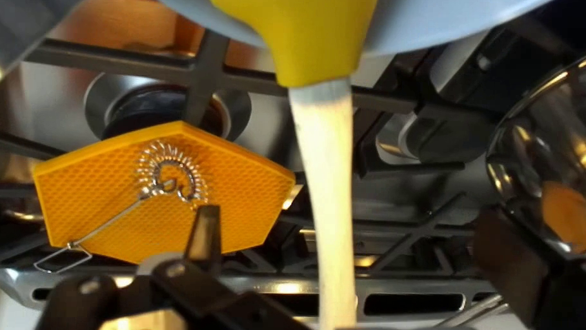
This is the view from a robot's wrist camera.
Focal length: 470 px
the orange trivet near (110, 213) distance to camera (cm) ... 31.9
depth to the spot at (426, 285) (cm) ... 53.2
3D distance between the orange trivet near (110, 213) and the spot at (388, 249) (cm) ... 27.7
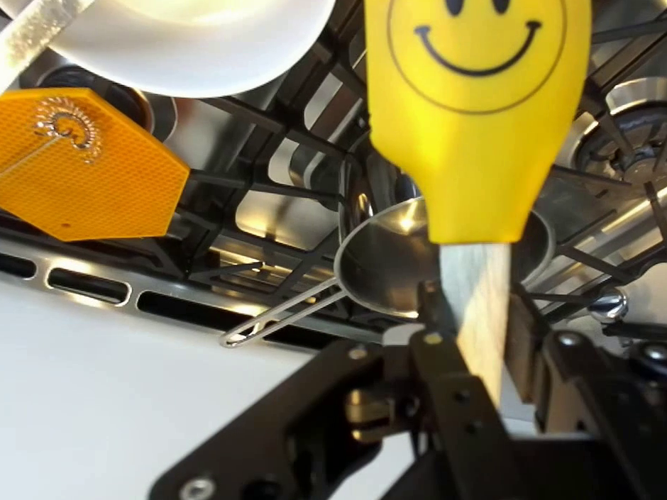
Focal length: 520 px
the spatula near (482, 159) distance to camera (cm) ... 13.7
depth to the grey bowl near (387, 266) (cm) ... 43.7
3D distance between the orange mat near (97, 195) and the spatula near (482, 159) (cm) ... 41.0
